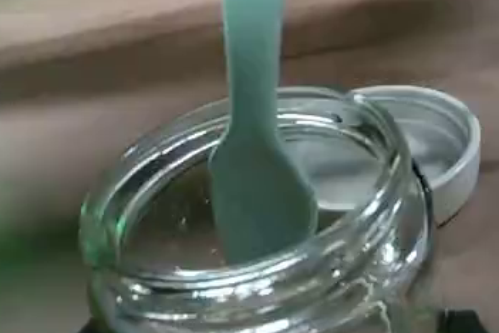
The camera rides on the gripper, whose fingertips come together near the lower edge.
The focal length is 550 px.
Robot, is the bottle at <265, 323> under 10 cm from your finger tips? (Y/N)
Y

